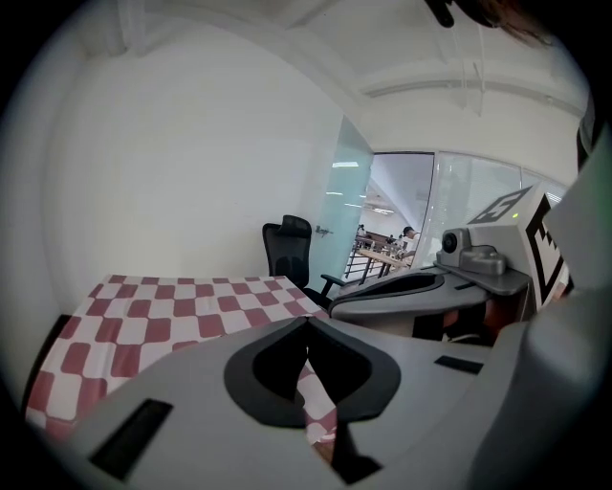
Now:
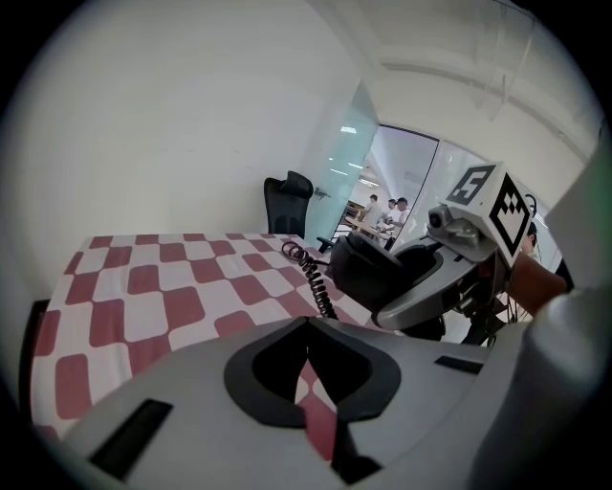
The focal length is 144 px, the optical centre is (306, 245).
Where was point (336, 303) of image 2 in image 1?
hidden
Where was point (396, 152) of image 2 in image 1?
[396, 176]
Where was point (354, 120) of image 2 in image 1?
[345, 155]
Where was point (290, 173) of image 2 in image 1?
[285, 217]
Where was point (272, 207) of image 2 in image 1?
[272, 249]
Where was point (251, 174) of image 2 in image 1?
[250, 221]
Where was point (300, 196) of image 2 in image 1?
[301, 237]
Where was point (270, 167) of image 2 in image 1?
[267, 213]
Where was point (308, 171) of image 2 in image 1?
[305, 212]
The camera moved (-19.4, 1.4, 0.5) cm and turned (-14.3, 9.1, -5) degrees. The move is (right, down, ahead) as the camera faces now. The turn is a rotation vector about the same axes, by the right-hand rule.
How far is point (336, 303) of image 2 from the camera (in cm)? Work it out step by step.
In image 1: hidden, so can't triangulate
Depth: about 36.1 cm
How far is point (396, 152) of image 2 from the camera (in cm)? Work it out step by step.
In image 1: (396, 176)
Lens distortion: too large to triangulate
Depth: about 188.6 cm
